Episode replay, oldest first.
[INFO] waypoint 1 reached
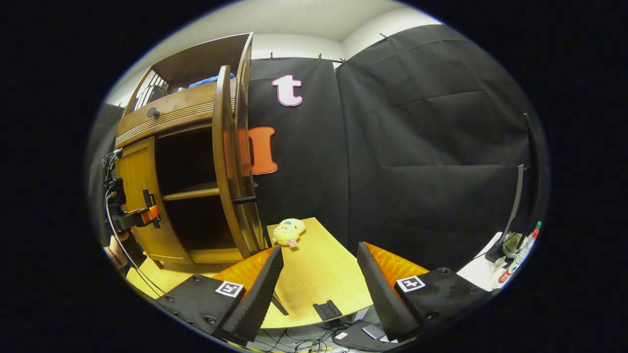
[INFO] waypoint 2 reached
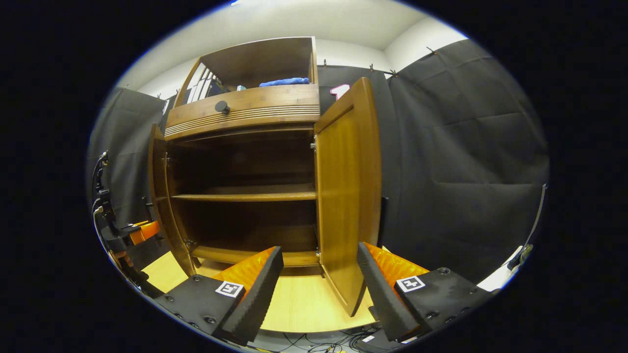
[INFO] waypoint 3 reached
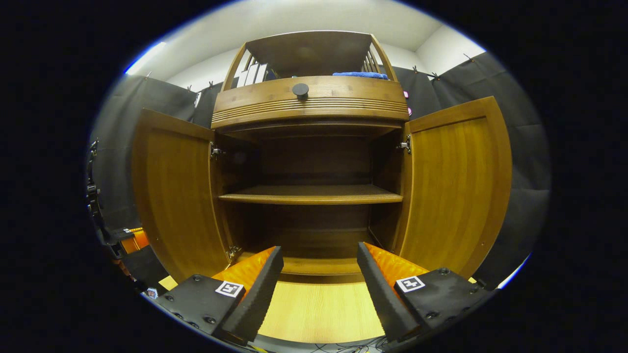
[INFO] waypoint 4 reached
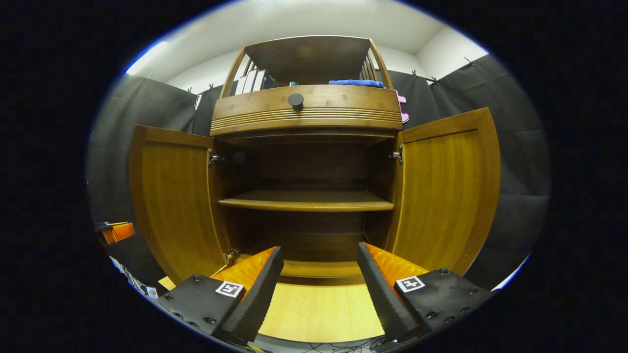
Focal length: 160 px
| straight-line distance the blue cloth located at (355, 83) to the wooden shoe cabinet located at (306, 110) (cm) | 21.0 |
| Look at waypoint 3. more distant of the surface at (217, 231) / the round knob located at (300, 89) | surface at (217, 231) |
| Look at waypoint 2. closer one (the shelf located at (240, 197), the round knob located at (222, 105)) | round knob |
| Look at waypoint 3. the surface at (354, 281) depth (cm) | 48.2 |
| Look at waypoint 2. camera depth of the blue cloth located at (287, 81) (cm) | 43.3 |
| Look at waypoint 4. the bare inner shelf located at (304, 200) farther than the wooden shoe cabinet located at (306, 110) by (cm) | 11.7 |
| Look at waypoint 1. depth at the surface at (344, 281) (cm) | 42.7 |
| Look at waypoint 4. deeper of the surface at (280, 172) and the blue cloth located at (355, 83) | surface at (280, 172) |
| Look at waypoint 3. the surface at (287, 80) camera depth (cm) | 35.6 |
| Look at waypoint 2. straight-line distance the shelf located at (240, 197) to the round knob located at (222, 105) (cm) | 32.3 |
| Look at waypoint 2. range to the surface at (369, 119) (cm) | 16.7 |
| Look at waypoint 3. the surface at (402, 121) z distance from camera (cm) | 35.1 |
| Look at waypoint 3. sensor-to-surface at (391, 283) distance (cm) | 7.0 |
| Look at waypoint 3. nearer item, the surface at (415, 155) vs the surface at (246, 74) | surface at (415, 155) |
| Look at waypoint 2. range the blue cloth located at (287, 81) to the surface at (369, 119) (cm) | 43.3 |
